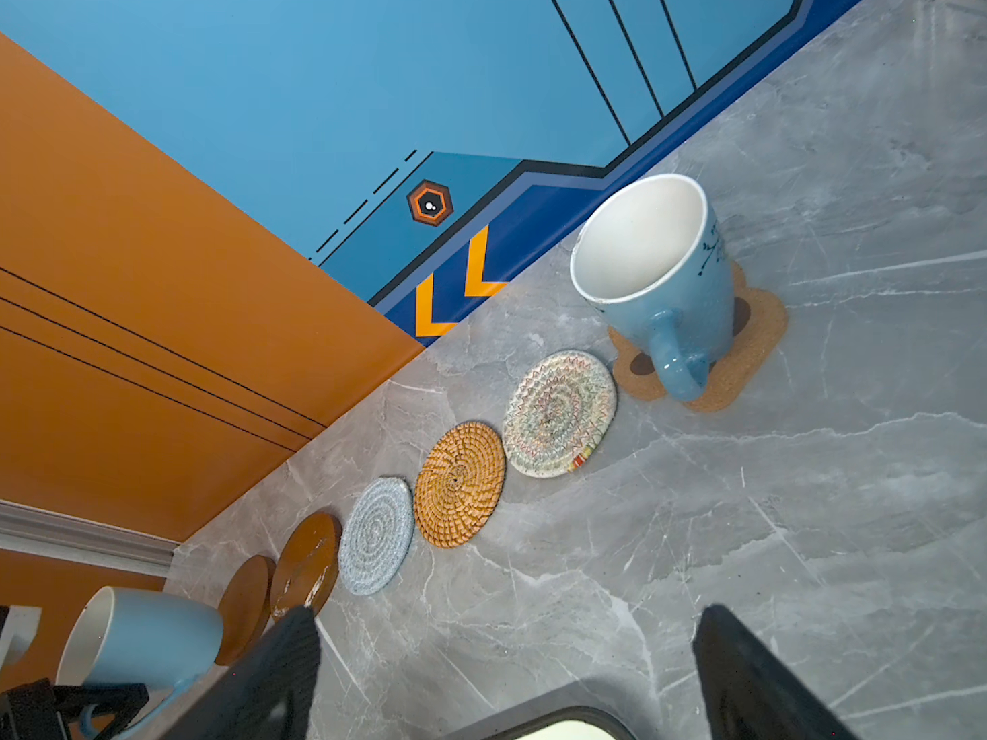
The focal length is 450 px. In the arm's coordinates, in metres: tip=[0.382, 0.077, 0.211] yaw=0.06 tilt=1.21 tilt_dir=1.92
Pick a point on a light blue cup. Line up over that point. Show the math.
Light blue cup: at (646, 267)
Where the gripper would land: (758, 687)
Offset right in the image ≈ 0.017 m (measured in the arm's xy plane; from this camera angle, the point appears left of the landing spot)
Offset up in the image ≈ 0.210 m
Image right, in the arm's axes = (cos(yaw), sin(yaw)) = (cos(0.06), sin(0.06)) = (0.998, 0.060)
Image up, in the arm's axes = (-sin(yaw), cos(yaw)) = (-0.060, 0.998)
Move = offset right × image right + offset up × image up = 0.017 × (0.998, 0.060) + 0.210 × (-0.060, 0.998) = (0.004, 0.211) m
Goal = tip + move = (0.382, 0.077) + (0.004, 0.211) = (0.386, 0.288) m
Length of the move = √(0.004² + 0.211²) = 0.211 m
Lined up already (within 0.02 m)? 0.211 ≥ 0.02, so no
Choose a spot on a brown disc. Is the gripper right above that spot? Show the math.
Brown disc: at (463, 474)
Where the gripper would land: (758, 687)
Offset right in the image ≈ -0.198 m
Offset up in the image ≈ 0.159 m
Image right, in the arm's axes = (cos(yaw), sin(yaw)) = (cos(0.06), sin(0.06)) = (0.998, 0.060)
Image up, in the arm's axes = (-sin(yaw), cos(yaw)) = (-0.060, 0.998)
Move = offset right × image right + offset up × image up = -0.198 × (0.998, 0.060) + 0.159 × (-0.060, 0.998) = (-0.207, 0.147) m
Goal = tip + move = (0.382, 0.077) + (-0.207, 0.147) = (0.175, 0.224) m
Length of the move = √((-0.207)² + 0.147²) = 0.254 m
Lined up (within 0.02 m)? 0.254 ≥ 0.02, so no
